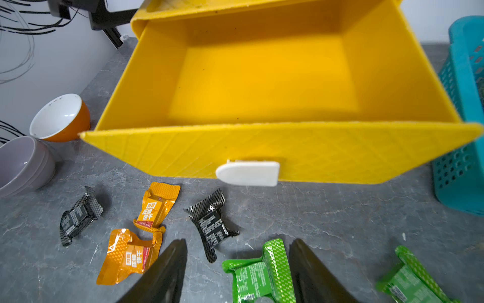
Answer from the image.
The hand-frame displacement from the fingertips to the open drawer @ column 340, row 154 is five centimetres to the right, five centimetres up and one centimetre forward.
